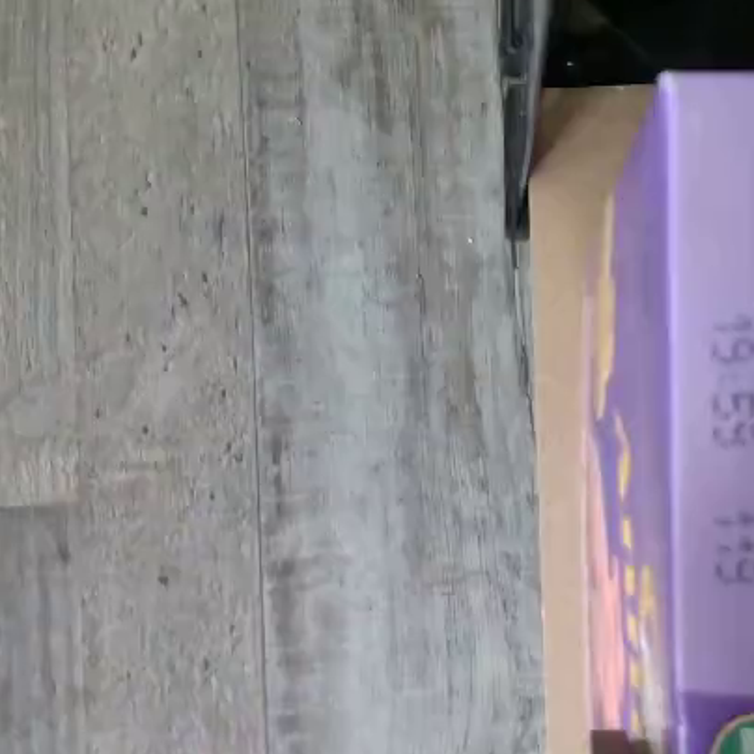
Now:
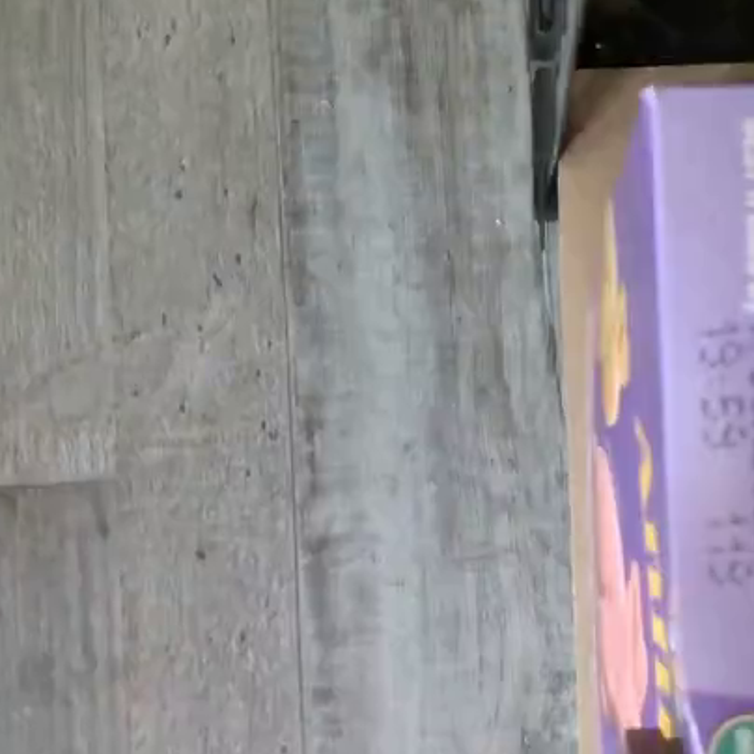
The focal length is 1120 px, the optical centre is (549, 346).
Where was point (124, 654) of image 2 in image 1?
[84, 681]
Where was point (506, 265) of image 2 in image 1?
[477, 285]
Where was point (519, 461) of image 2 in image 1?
[490, 483]
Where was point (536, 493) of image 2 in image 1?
[507, 515]
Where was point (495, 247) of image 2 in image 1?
[466, 266]
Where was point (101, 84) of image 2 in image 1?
[65, 99]
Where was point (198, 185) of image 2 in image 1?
[164, 202]
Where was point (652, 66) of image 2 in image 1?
[622, 85]
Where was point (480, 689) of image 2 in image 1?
[449, 716]
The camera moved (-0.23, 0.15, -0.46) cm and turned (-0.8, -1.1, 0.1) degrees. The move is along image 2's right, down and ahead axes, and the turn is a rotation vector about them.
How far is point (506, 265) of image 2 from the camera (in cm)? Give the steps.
Same point in image 1: (477, 285)
Lens distortion: small
Without the rotation = (477, 285) rotated by (0.8, 1.1, -0.1) degrees = (498, 269)
Shift in x = 498 - 506 = -8 px, too small to triangulate
Depth: about 38.0 cm
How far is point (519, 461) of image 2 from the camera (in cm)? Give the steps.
Same point in image 1: (490, 483)
Lens distortion: small
Without the rotation = (490, 483) rotated by (0.8, 1.1, -0.1) degrees = (512, 467)
Shift in x = 512 - 519 = -7 px, too small to triangulate
Depth: about 37.9 cm
